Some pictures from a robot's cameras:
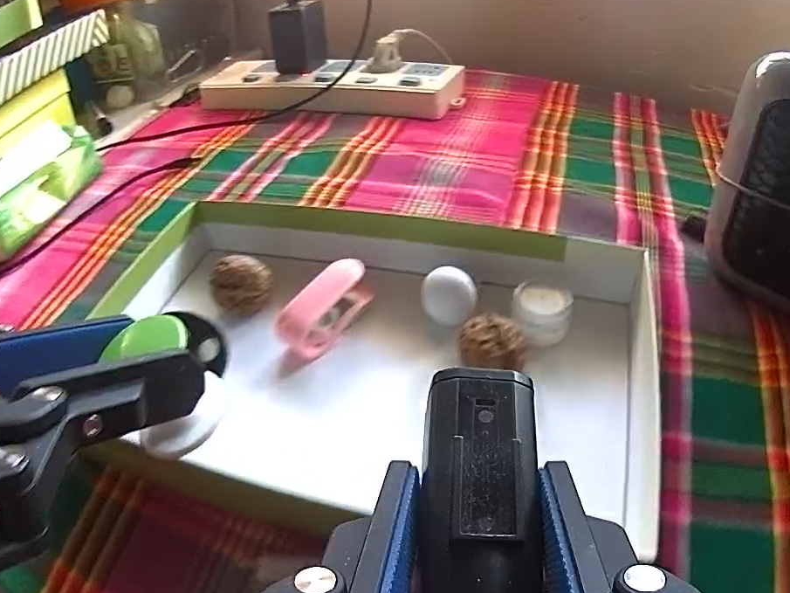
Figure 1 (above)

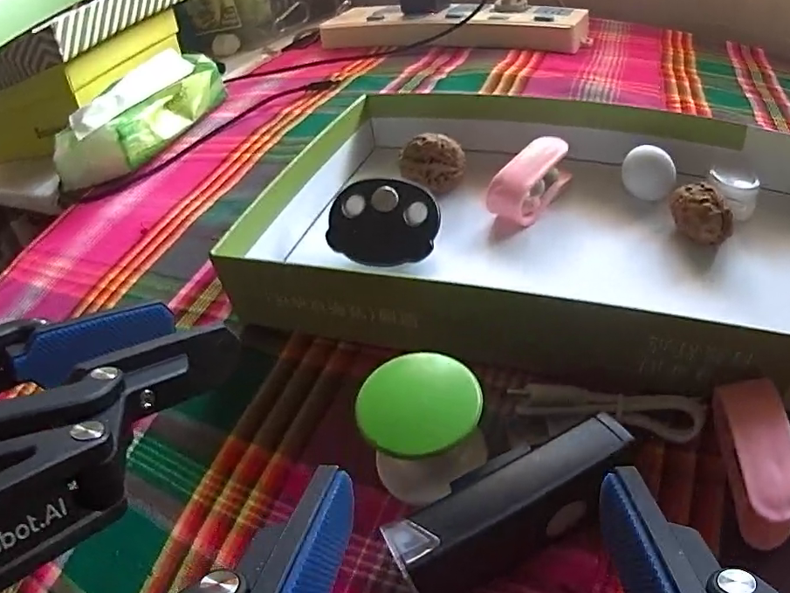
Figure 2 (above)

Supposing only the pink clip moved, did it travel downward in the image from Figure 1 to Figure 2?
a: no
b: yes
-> a
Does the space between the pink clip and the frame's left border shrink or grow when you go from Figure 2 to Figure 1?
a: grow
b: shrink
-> b
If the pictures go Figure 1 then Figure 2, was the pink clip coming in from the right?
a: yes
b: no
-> b
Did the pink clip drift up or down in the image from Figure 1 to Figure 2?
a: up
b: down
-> a
